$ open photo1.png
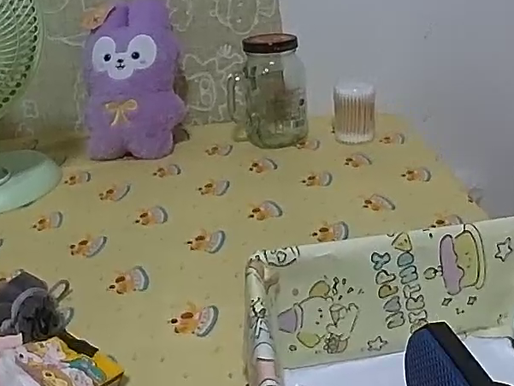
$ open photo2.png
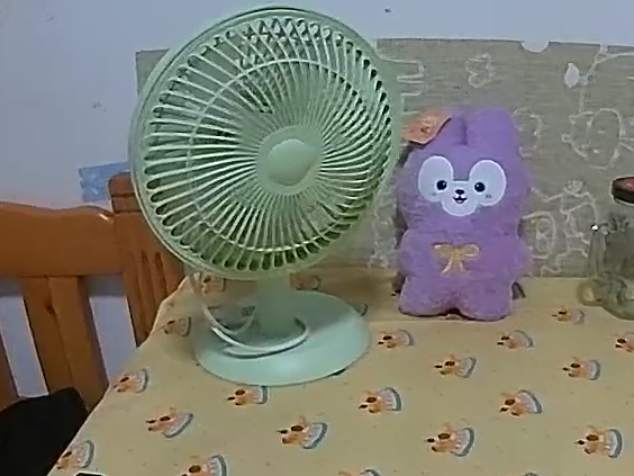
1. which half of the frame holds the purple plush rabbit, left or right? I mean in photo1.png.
left
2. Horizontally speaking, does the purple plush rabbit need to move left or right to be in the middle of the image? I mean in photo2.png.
left
